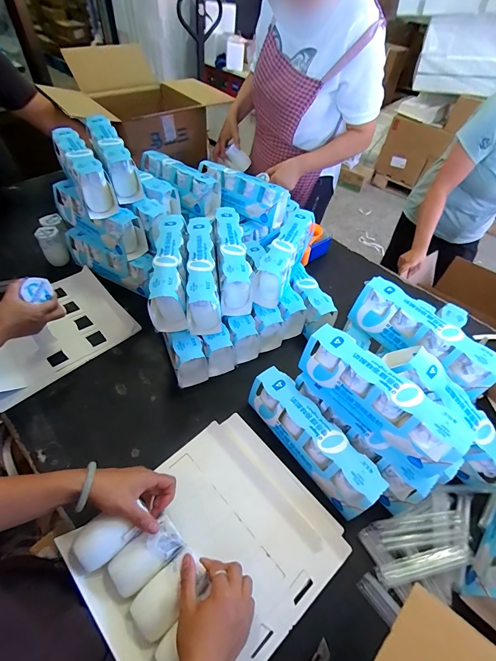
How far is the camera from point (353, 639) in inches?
17.43

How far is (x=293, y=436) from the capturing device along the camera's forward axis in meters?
0.56

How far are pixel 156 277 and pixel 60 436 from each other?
34.5cm

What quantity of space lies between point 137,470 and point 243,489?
0.595 feet

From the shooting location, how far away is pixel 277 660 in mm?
420

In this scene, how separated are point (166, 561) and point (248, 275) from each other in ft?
1.59

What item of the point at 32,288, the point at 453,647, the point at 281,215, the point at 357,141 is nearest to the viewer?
the point at 453,647

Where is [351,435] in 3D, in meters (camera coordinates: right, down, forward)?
(0.178, 0.181, 0.546)

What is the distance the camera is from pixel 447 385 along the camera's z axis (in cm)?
52.5

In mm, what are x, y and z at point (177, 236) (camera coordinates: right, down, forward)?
(-149, -198, 670)

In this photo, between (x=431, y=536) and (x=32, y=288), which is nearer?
(x=431, y=536)

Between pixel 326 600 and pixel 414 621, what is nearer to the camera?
pixel 414 621

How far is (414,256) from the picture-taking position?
3.523ft

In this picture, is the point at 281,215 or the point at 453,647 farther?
the point at 281,215

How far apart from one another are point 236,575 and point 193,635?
86 millimetres

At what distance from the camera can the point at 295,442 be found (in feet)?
1.85

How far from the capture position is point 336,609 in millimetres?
459

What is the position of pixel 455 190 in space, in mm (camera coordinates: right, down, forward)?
(684, -461, 1043)

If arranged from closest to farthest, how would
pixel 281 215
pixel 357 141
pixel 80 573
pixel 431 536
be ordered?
pixel 80 573, pixel 431 536, pixel 281 215, pixel 357 141

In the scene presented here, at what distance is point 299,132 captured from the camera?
0.99 metres

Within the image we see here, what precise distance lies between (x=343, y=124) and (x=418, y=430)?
98.3cm

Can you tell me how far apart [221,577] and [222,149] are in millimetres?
1266

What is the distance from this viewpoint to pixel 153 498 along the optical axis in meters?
0.50
